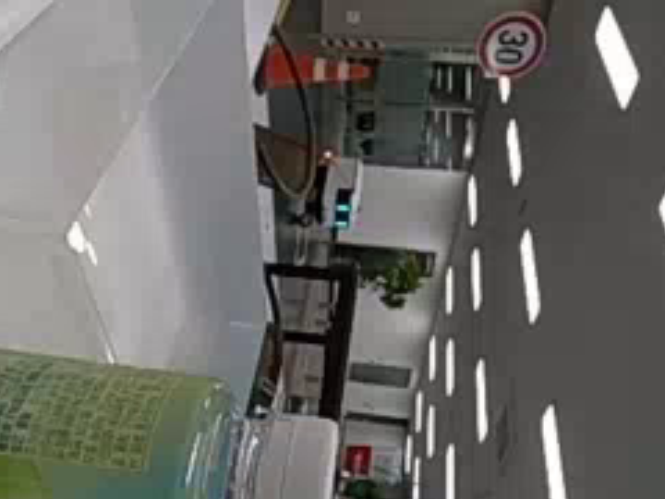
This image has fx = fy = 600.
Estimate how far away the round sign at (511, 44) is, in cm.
404.8
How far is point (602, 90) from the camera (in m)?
4.805
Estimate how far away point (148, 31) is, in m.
0.287
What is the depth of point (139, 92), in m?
0.248
